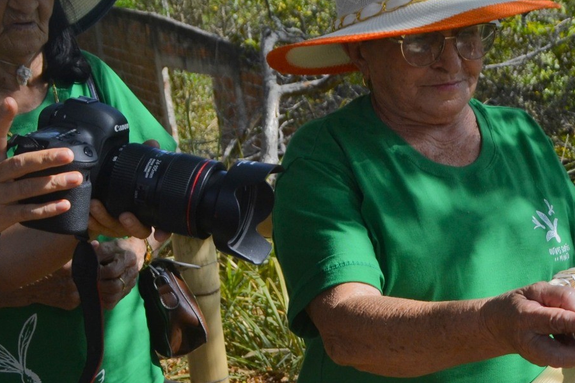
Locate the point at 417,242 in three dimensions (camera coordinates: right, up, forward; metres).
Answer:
(0.23, -0.09, 1.55)

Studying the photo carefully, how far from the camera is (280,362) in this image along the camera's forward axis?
433 cm

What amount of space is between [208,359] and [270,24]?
3.59m

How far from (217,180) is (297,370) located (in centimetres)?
273

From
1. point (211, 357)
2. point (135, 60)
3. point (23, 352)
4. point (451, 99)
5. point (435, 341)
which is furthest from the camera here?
point (135, 60)

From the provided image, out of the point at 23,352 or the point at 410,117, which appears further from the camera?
the point at 23,352

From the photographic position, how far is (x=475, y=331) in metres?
1.25

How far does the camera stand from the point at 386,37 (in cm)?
163

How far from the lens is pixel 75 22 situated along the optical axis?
2325 millimetres

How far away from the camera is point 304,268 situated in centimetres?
147

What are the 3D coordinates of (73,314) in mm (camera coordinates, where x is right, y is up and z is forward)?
(-478, -276, 2047)

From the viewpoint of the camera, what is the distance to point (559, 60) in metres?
5.10

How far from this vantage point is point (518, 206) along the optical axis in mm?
1663

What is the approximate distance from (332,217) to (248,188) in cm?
22

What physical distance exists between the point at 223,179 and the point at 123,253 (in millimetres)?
465

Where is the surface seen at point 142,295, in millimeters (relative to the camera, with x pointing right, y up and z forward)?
(-330, -239, 2088)

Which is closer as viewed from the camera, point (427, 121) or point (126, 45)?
point (427, 121)

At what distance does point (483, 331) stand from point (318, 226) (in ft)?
1.16

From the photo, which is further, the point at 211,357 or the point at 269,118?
the point at 269,118

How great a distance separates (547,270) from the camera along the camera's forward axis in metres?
1.68

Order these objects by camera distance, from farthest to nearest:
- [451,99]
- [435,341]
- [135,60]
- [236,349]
[135,60] → [236,349] → [451,99] → [435,341]

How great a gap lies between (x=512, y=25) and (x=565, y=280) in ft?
10.7

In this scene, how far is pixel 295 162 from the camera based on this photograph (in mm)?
1598
